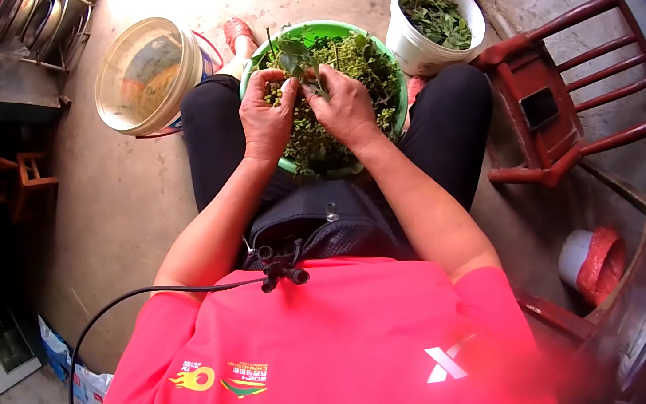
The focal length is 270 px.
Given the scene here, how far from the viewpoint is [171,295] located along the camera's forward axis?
0.261 meters

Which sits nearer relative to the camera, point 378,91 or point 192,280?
point 192,280

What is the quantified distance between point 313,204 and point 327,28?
1.300 ft

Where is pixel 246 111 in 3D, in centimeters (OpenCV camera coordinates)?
(-9.8, -11.9, 33.1)

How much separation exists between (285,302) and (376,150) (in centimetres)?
21.3

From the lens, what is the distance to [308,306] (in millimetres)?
222

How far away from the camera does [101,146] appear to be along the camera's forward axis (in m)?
0.834

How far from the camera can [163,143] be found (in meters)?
0.848

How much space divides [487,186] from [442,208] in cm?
65.9

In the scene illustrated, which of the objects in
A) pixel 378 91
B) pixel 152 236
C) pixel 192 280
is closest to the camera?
pixel 192 280

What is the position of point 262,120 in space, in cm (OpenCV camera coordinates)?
(-7.6, -10.6, 33.4)

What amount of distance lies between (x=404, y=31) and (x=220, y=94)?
473 millimetres

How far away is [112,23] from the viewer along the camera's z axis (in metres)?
0.780

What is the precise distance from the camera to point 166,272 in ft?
0.961

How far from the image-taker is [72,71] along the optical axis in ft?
2.677

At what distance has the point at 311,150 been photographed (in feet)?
1.565

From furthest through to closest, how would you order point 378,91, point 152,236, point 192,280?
1. point 152,236
2. point 378,91
3. point 192,280

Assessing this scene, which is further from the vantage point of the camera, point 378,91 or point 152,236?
point 152,236

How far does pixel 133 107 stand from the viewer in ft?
2.042

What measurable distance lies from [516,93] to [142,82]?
3.454ft

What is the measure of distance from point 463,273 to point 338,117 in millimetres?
247

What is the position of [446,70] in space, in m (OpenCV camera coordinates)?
(0.200, -0.205, 0.360)
